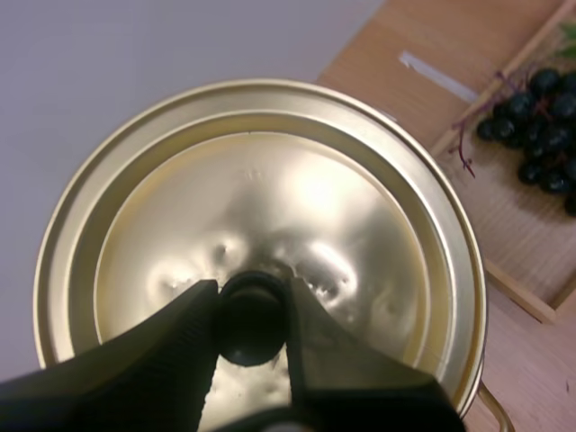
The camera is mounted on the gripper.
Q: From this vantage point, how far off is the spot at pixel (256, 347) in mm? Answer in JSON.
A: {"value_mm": 113}
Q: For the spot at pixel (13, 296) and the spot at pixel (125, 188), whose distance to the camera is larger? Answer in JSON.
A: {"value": "spot at pixel (13, 296)"}
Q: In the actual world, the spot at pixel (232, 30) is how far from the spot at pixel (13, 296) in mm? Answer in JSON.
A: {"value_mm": 384}
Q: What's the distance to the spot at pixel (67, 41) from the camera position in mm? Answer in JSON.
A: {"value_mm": 477}
